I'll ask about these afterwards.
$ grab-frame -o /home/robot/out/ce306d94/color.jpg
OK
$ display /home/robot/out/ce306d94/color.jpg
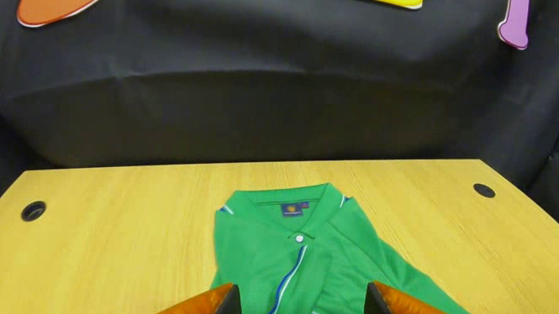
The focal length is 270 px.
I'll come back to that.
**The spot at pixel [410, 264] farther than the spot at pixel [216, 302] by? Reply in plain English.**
It's 128 mm farther away.

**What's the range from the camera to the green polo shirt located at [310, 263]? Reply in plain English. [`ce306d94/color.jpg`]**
Its depth is about 260 mm.

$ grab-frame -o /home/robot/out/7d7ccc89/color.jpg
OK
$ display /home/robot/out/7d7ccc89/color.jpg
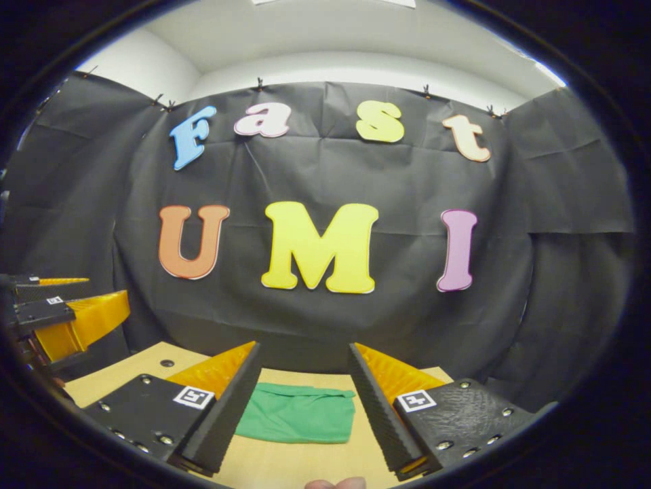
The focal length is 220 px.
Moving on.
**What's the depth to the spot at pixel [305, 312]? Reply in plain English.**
It's roughly 639 mm from the lens.

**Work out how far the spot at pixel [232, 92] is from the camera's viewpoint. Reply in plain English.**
Estimated at 764 mm.

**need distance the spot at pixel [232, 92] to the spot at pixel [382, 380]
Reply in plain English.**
The distance is about 1274 mm.

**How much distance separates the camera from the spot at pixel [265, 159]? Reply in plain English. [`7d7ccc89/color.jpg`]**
Roughly 708 mm.

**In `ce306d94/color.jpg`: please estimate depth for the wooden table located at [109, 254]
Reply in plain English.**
Somewhere near 254 mm.

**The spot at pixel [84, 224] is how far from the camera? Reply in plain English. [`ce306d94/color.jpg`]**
Roughly 294 mm from the viewpoint.

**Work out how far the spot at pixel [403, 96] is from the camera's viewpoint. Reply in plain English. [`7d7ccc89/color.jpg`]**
Maybe 780 mm.

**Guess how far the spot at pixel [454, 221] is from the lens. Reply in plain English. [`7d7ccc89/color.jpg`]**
665 mm.

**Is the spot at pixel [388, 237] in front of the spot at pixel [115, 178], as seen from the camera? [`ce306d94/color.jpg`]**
yes

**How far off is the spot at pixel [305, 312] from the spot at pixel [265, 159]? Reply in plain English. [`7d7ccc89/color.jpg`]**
They're about 607 mm apart.

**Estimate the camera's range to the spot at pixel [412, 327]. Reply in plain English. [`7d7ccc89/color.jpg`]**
Roughly 635 mm.

